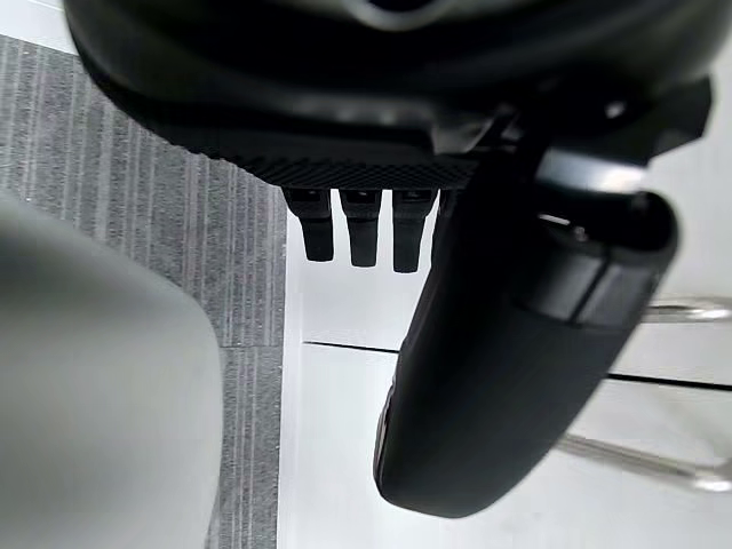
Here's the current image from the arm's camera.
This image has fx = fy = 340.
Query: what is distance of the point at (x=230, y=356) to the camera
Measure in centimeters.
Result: 58cm
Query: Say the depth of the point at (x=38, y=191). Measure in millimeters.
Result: 457mm
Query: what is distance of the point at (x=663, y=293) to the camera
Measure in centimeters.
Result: 15cm
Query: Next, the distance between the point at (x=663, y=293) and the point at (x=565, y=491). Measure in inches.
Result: 5in
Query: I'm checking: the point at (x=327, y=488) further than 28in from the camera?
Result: No
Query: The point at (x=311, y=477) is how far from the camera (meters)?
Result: 0.49m
